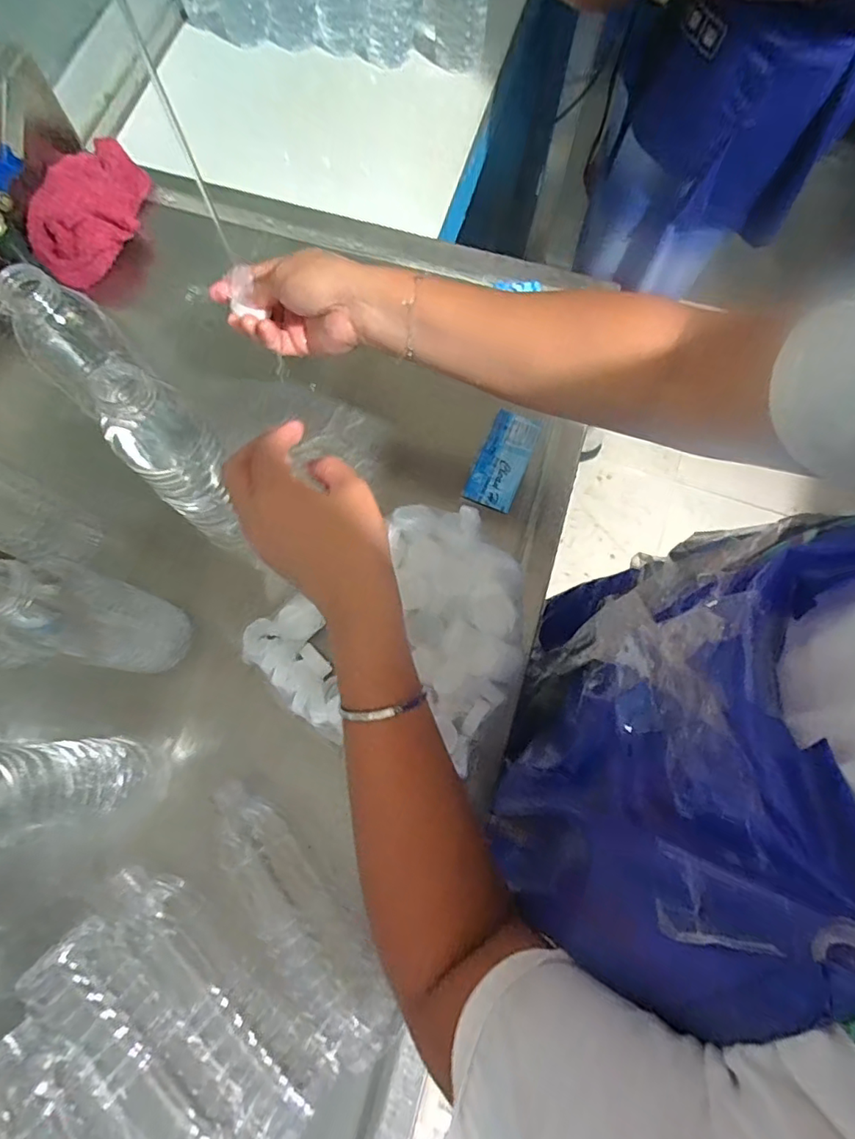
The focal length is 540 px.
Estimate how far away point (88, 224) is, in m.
0.51
